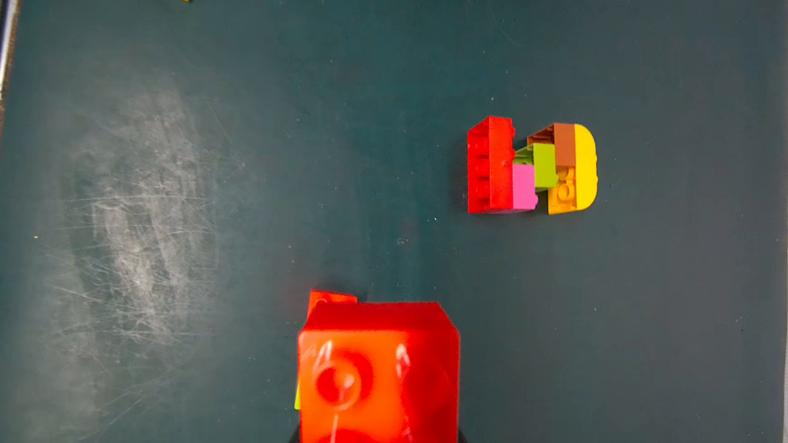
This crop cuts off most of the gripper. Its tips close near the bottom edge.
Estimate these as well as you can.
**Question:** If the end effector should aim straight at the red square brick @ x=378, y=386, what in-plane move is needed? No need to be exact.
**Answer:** 2 millimeters right, 34 millimeters up

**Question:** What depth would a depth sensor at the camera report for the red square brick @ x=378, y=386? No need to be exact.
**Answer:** 66 millimeters

